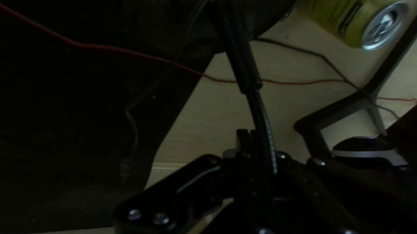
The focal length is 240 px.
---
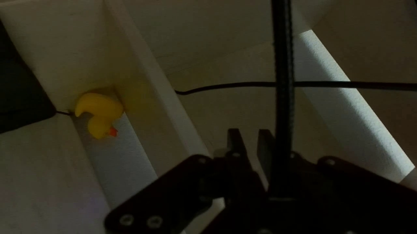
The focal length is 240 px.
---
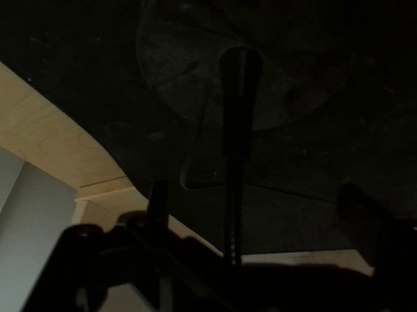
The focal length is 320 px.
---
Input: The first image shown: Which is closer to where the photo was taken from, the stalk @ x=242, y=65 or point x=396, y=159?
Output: the stalk @ x=242, y=65
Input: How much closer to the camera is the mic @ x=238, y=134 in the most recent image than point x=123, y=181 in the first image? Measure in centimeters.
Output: 31.9 centimetres
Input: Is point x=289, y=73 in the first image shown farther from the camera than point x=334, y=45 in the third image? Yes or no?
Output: yes
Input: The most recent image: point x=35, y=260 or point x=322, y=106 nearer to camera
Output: point x=322, y=106
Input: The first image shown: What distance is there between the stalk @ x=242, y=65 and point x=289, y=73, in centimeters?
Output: ~31.3 centimetres
